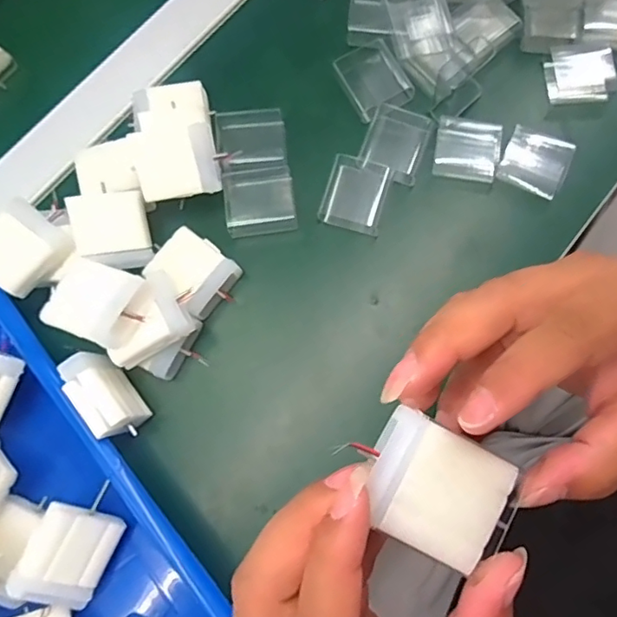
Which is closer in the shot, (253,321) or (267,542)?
(267,542)

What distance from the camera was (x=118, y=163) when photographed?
0.355 metres

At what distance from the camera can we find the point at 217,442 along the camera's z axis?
34.9 cm

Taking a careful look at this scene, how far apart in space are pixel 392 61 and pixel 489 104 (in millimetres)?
76

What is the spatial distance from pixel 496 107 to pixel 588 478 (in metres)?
0.292

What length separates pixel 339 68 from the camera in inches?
15.08

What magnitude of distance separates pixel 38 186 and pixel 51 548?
0.718 feet

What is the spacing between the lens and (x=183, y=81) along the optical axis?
39.5 cm

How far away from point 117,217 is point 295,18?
0.193 metres

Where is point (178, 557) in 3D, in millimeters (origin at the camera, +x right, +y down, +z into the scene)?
(-70, 138, 311)

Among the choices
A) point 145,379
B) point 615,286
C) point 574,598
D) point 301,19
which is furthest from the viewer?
point 301,19

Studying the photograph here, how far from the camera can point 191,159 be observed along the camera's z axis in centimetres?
34.7

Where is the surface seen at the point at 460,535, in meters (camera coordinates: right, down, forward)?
(0.051, 0.076, 0.174)

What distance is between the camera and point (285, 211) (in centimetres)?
36.8

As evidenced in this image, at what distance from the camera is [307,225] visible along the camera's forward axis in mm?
369

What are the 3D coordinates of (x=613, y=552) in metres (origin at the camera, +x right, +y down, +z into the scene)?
(0.167, 0.134, 0.271)

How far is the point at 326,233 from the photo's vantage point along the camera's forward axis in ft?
1.203

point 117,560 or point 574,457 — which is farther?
point 117,560

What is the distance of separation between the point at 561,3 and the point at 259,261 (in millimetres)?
288

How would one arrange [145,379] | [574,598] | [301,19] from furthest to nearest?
[301,19] → [145,379] → [574,598]

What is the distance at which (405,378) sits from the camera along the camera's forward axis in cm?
17.5

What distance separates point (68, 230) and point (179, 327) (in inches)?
3.89

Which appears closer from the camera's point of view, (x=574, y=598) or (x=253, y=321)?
(x=574, y=598)
